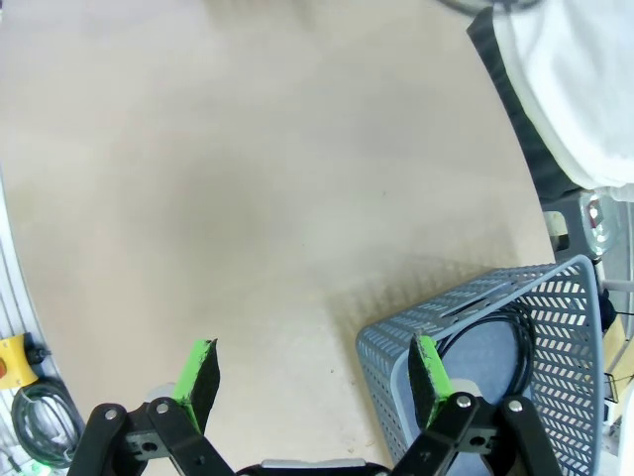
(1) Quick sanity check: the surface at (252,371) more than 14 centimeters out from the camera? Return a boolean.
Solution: True
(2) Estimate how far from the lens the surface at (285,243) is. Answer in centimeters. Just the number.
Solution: 34.0
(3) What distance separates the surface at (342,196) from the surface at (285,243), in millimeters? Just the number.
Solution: 73
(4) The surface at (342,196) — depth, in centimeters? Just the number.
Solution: 35.2
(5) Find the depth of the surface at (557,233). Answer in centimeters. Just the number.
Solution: 117.2
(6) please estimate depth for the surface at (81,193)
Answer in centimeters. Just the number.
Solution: 30.5
